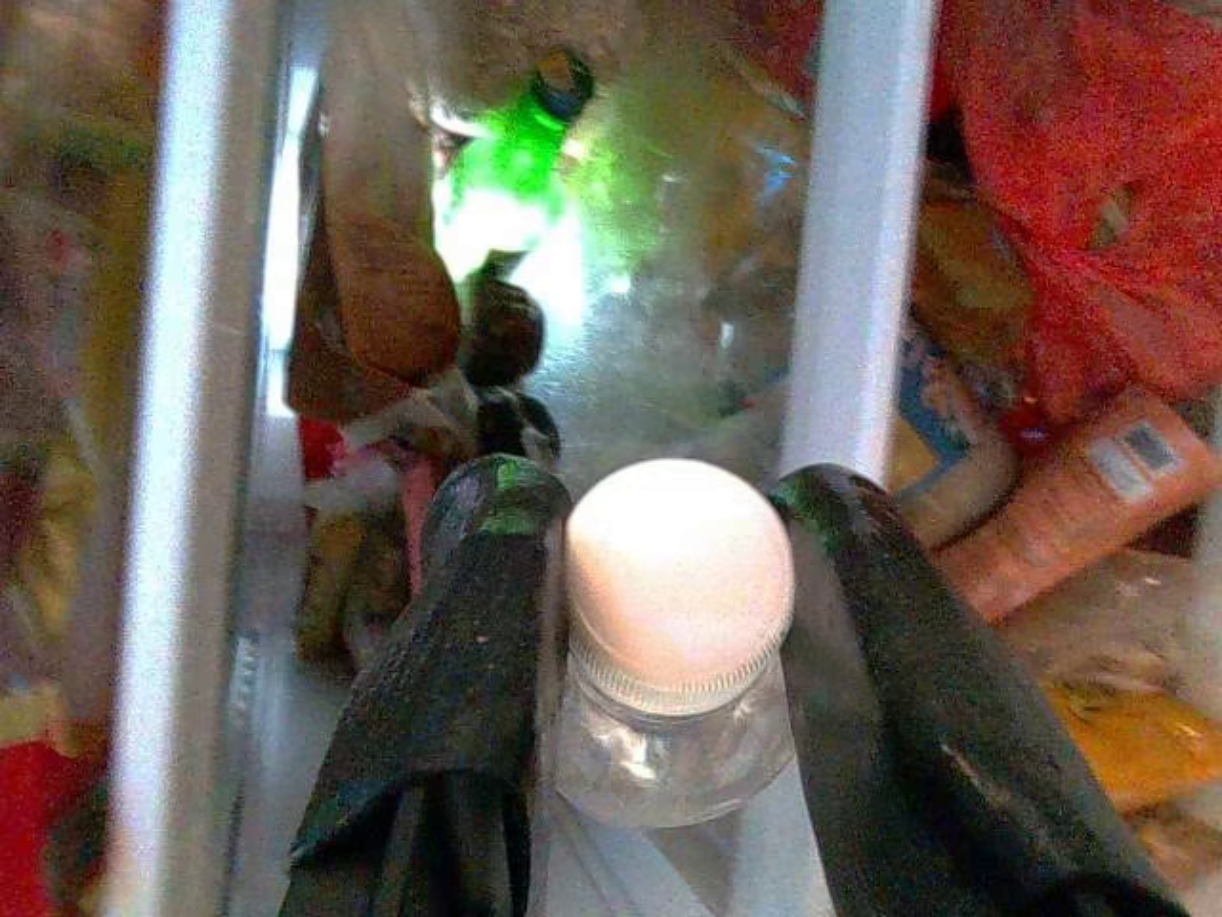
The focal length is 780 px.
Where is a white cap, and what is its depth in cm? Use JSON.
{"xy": [676, 553], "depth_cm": 8.4}
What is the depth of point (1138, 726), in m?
0.30
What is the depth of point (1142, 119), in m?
0.26
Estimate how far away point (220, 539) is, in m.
0.15
